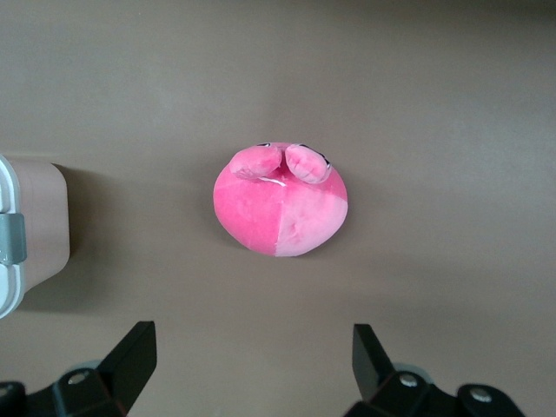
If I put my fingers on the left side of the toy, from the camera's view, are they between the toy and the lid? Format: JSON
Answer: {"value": "yes"}
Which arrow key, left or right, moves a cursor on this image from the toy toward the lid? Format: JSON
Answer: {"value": "left"}
